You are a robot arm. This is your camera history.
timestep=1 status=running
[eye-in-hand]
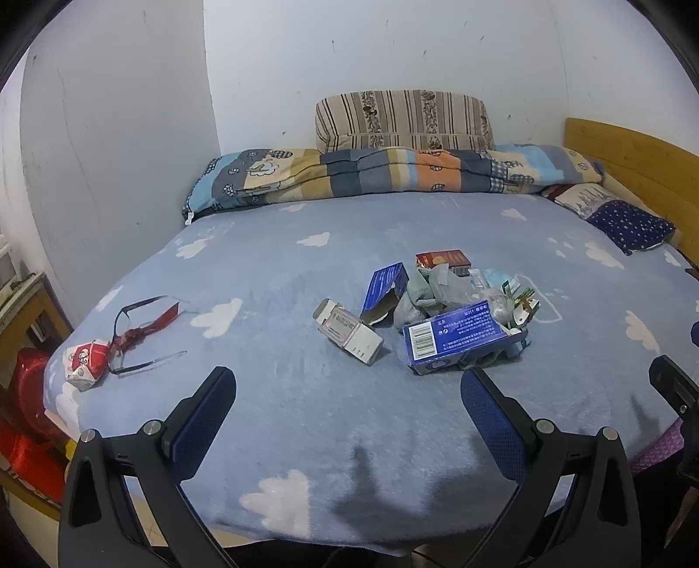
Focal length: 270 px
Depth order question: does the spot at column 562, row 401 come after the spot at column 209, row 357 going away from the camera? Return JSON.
{"value": false}

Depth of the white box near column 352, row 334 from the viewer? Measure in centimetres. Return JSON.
{"value_cm": 28.7}

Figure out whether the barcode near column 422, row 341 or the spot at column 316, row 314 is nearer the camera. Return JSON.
{"value": "barcode near column 422, row 341"}

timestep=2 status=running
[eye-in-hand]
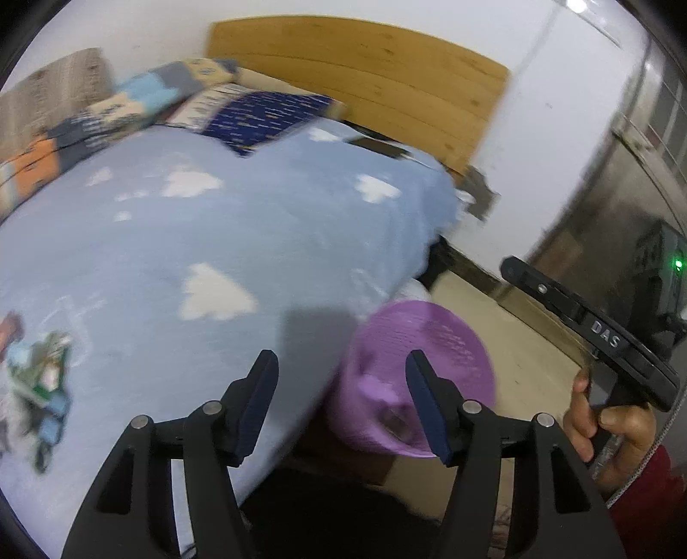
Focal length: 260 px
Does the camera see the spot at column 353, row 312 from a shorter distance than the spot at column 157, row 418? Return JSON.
{"value": false}

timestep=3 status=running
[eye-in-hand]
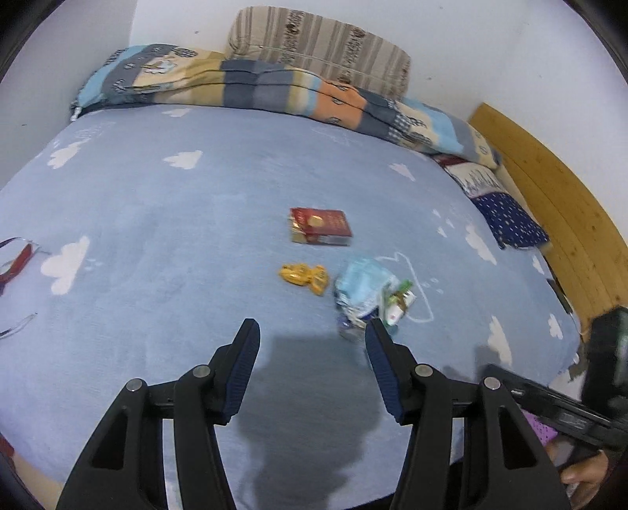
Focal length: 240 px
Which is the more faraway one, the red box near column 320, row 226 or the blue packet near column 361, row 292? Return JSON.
{"value": "red box"}

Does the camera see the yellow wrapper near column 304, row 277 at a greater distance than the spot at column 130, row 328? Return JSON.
{"value": true}

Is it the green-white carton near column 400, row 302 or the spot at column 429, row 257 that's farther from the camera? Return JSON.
{"value": "spot at column 429, row 257"}

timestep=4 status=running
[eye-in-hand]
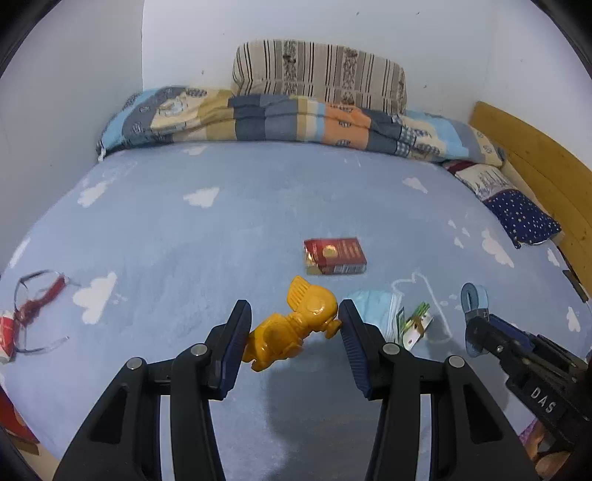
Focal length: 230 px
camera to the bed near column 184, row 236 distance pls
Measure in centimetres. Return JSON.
{"value_cm": 35.2}

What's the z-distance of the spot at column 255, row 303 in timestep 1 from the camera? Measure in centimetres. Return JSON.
{"value_cm": 41.8}

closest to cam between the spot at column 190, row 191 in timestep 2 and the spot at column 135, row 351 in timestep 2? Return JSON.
{"value": "spot at column 135, row 351 in timestep 2"}

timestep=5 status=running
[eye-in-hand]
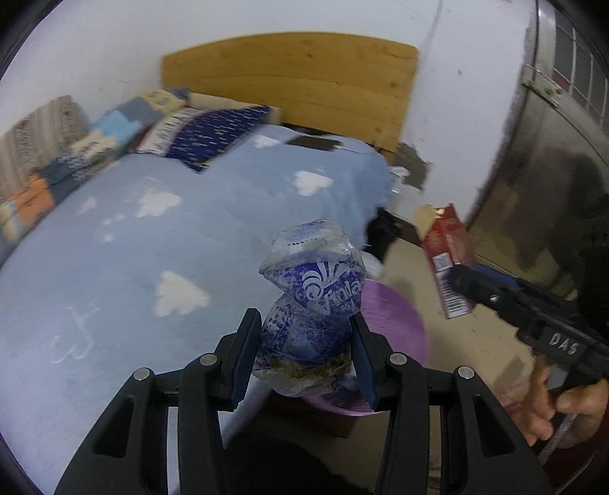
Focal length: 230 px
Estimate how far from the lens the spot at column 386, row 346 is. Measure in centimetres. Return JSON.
{"value_cm": 8.3}

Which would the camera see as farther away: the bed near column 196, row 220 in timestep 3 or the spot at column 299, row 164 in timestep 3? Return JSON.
{"value": "spot at column 299, row 164 in timestep 3"}

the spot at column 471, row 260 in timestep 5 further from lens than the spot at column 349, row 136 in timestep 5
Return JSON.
{"value": false}

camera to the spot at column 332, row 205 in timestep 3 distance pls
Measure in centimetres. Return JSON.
{"value_cm": 42.0}

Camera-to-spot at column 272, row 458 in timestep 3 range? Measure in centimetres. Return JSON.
{"value_cm": 16.4}

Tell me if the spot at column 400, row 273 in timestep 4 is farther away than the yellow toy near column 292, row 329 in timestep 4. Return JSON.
{"value": true}

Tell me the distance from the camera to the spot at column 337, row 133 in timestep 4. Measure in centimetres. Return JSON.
{"value_cm": 71.1}

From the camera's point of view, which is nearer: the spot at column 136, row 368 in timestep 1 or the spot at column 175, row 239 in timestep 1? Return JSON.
{"value": "spot at column 136, row 368 in timestep 1"}

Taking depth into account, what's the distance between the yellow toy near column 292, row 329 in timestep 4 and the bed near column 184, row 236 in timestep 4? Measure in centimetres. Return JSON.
{"value_cm": 31.5}

